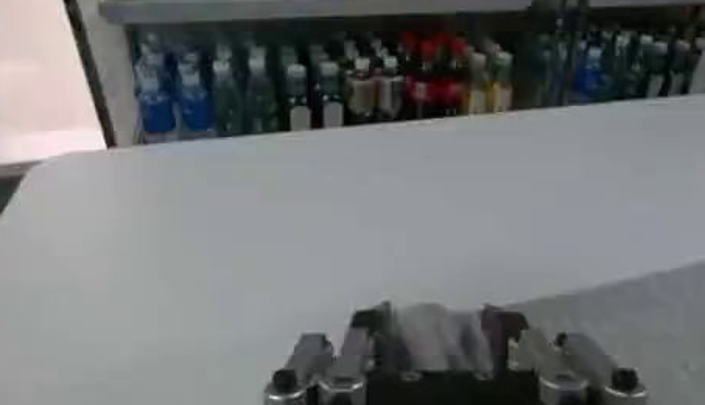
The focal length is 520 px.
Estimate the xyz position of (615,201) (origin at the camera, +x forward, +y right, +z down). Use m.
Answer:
(0.308, 0.166, 0.000)

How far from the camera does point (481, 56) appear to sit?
46.71 inches

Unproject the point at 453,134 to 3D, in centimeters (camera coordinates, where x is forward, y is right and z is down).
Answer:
(38.6, 7.8, -5.2)

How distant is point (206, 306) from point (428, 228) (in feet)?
0.406

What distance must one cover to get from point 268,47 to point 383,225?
102.7cm

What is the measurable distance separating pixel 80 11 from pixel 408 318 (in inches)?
35.14

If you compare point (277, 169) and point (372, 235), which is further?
point (277, 169)

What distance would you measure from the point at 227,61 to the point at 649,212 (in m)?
0.973

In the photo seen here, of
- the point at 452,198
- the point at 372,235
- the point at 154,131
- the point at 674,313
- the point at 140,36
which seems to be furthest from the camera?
the point at 140,36

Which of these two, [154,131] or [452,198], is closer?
[452,198]

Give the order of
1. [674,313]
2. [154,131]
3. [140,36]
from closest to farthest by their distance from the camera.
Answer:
[674,313], [154,131], [140,36]

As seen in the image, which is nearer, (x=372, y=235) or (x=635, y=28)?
(x=372, y=235)

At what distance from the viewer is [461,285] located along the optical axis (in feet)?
0.824

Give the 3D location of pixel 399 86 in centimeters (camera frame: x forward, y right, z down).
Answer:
(116.2, 10.9, -26.3)

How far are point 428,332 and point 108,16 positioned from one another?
0.984 m

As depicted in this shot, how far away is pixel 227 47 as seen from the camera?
117.7 centimetres

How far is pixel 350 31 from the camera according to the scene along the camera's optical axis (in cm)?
129.3

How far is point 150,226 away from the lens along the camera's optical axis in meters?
0.296

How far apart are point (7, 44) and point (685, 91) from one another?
6.290 feet

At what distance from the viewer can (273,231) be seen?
291mm

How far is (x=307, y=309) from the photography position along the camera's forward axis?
24.1cm

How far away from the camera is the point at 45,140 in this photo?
5.602ft

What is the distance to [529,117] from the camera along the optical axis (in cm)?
41.1
